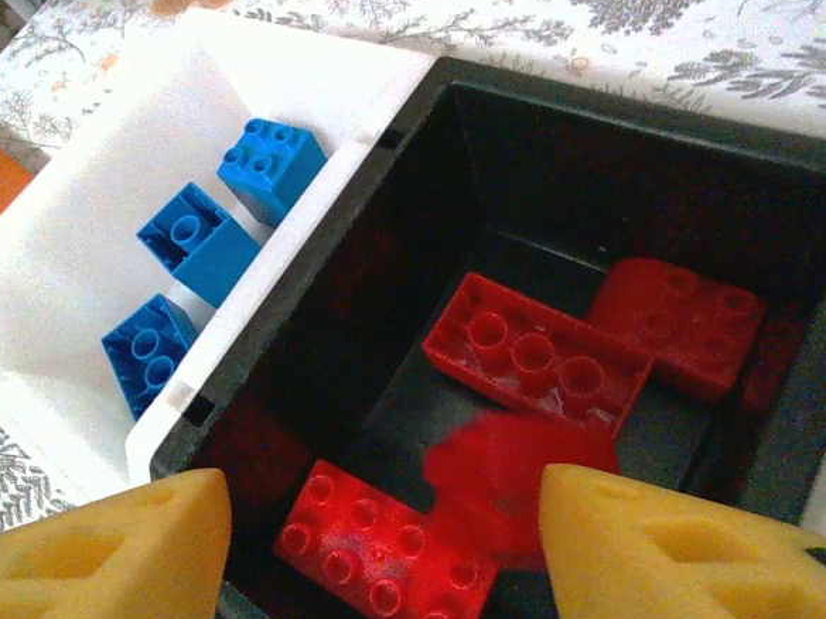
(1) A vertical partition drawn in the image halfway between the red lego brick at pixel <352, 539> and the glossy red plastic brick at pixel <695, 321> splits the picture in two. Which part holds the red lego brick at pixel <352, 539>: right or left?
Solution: left
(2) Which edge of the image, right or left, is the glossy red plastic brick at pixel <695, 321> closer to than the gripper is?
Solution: right
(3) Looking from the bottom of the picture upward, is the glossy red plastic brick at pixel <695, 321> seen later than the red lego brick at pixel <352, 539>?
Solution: yes
